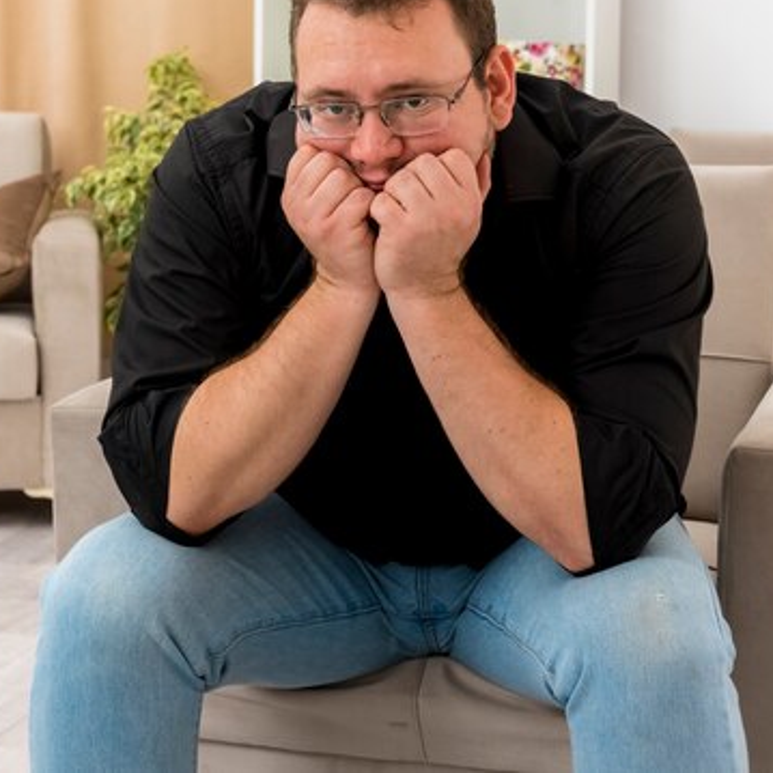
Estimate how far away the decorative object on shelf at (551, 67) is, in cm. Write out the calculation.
Edge pixels: (507, 46), (585, 53)
Physical size: about 17.6 cm
Size in the image = sqrt((585 - 507)^2 + (53 - 46)^2) = 78 px
Focal length: about 1870 px
Depth = focal length * physical size / size in the image = 1870 * 17.6 / 78 = 421.9 cm
